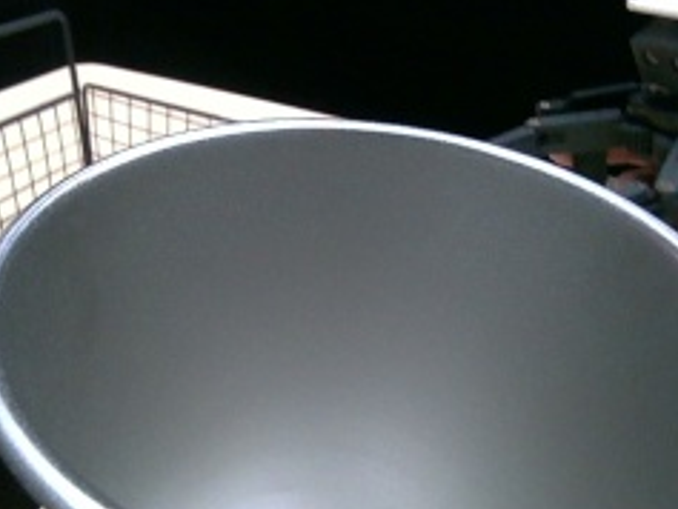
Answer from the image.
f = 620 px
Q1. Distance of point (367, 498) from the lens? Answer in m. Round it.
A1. 0.12 m.

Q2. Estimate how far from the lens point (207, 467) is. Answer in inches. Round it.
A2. Its depth is about 4 in.

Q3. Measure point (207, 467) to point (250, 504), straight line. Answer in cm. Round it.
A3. The distance is about 2 cm.

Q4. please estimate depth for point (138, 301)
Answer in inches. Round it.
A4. I'd estimate 3 in.

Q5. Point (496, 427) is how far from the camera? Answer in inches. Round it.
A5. Close to 4 in.

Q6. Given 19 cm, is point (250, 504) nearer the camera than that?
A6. yes

